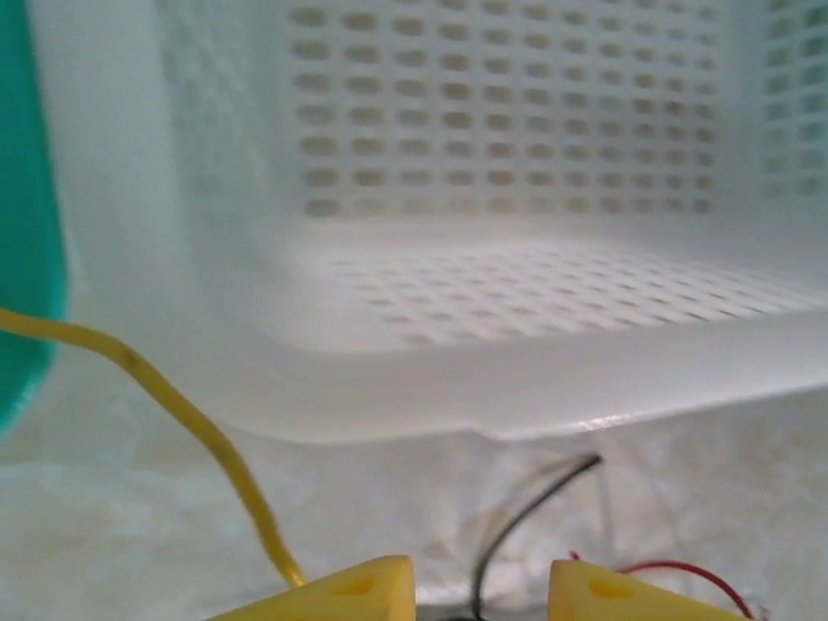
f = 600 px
(1) Is the white slotted plastic basket @ 370,219 inside 0.17 metres of the manipulator's finger tips? Write 1 for yes and 0 for no.
Solution: 1
(2) For alignment with the teal basket @ 32,257, what lateral step should the arm take? Tell me briefly.
Solution: 0.125 metres left or so.
(3) State the up/down offset of the teal basket @ 32,257 from the gripper's pointing line in the gripper's own frame. Tell me briefly.
Solution: Around 0.028 metres up, I think.
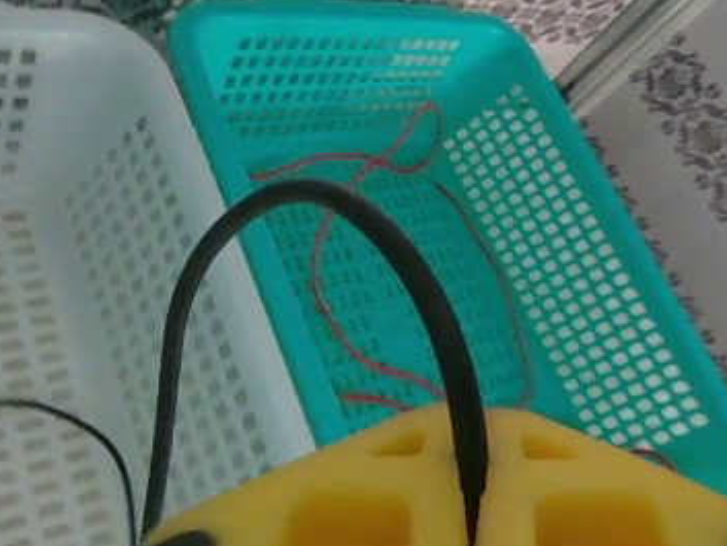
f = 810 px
(4) Is the white basket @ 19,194 inside 0.5 metres of the manipulator's finger tips? Write 1 for yes and 0 for no.
Solution: 1
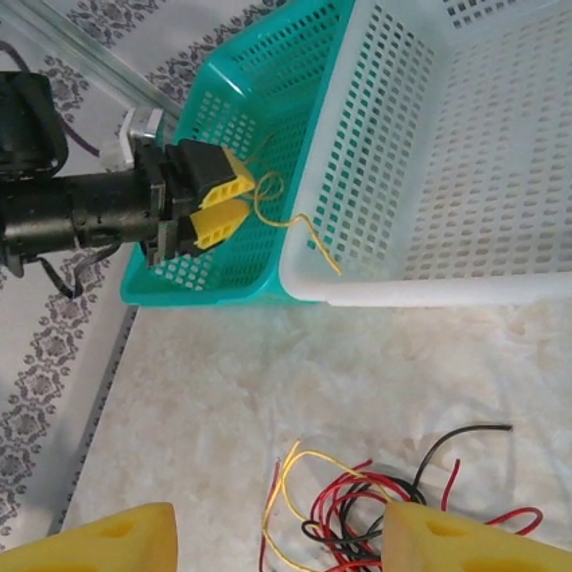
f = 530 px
(5) Is the white basket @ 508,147 inside 0.6 metres of the manipulator's finger tips? Write 1 for yes and 0 for no.
Solution: 1
